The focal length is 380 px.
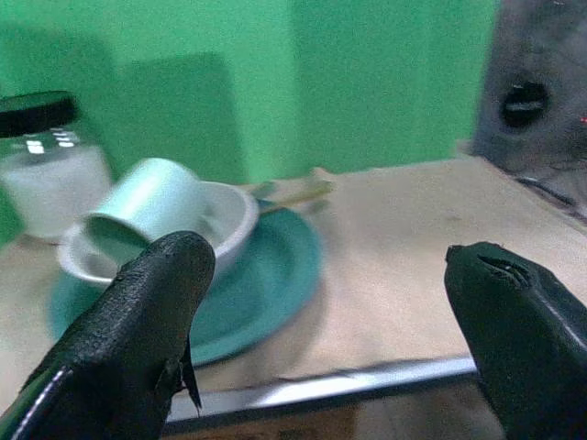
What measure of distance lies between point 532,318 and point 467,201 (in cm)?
41.6

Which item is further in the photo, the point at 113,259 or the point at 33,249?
the point at 33,249

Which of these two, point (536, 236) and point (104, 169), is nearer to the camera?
point (536, 236)

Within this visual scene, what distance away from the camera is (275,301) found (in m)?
0.299

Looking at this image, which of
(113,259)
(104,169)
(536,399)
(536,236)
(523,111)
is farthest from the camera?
(523,111)

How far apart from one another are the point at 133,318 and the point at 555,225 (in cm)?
44.5

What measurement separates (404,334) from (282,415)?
0.351 feet

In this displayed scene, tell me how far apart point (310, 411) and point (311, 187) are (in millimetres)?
302

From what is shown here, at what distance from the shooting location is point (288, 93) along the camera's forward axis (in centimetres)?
47.8

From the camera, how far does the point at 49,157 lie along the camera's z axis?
1.292 feet

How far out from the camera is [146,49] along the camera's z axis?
43.4cm

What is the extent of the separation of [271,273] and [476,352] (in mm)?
267

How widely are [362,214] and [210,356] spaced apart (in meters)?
0.252

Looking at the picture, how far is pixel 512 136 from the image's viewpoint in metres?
0.818

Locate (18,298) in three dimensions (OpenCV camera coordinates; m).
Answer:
(-0.261, 0.073, 0.351)

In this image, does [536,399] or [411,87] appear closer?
[536,399]

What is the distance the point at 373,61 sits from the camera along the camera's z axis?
0.472m

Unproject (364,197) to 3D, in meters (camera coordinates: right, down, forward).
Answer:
(0.086, -0.029, 0.469)

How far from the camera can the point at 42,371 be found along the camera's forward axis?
5.5 cm

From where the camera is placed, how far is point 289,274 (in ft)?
1.064

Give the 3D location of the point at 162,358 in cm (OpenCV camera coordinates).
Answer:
(-2.5, 2.6, 7.1)

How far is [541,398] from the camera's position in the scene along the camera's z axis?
0.064 meters

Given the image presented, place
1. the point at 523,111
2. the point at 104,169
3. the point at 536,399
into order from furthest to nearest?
the point at 523,111 → the point at 104,169 → the point at 536,399
